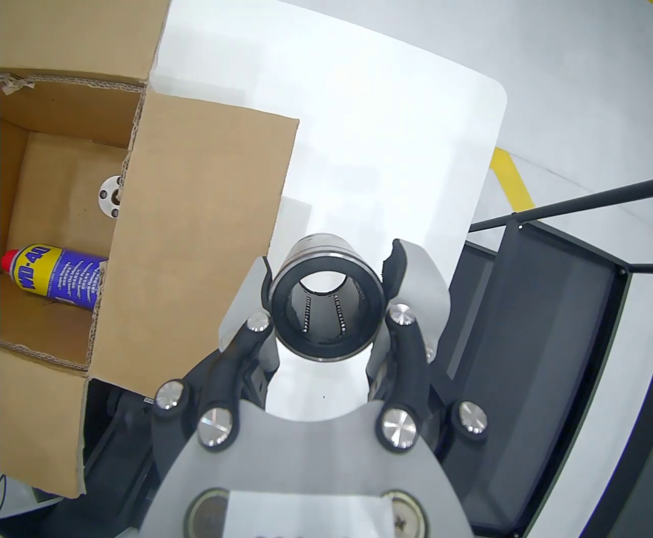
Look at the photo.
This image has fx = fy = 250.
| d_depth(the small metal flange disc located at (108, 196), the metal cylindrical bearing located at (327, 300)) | 0.158 meters. |
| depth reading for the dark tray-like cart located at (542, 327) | 0.565 meters. |
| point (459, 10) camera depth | 0.993 meters. |
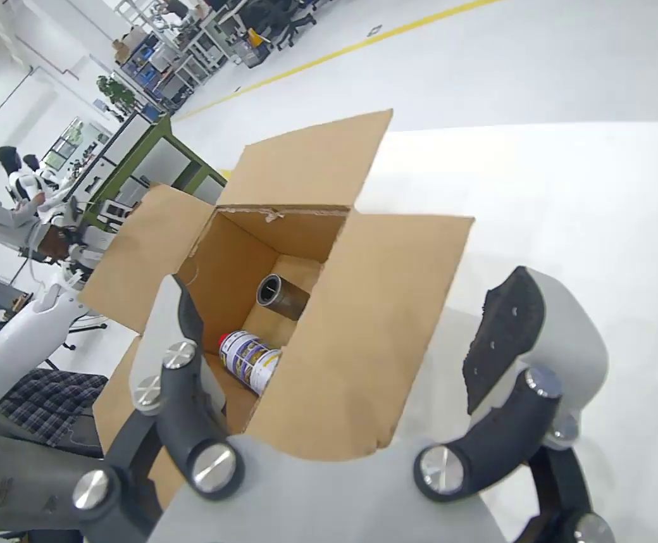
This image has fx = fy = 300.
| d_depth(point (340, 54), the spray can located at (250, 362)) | 2.261 meters. |
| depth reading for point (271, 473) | 0.059 meters. |
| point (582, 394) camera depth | 0.069 meters. |
